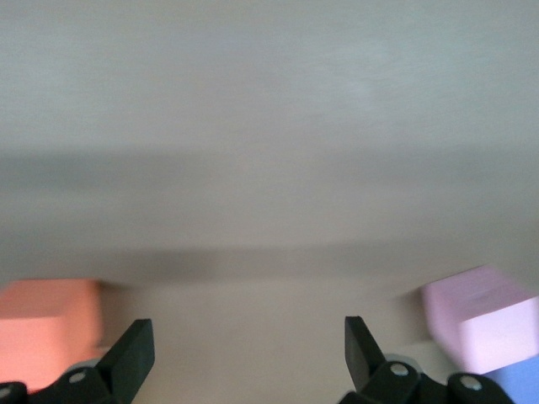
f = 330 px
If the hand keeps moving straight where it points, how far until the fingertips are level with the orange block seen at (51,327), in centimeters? 6.0 centimeters
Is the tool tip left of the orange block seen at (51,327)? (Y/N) N
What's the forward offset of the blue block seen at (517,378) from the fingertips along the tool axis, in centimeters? 9.8 centimeters
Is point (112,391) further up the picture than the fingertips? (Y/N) N
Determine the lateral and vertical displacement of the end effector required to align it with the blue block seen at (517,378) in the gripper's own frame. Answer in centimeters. Right 22.0 centimeters; down 10.1 centimeters
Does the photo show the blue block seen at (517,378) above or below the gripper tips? Below
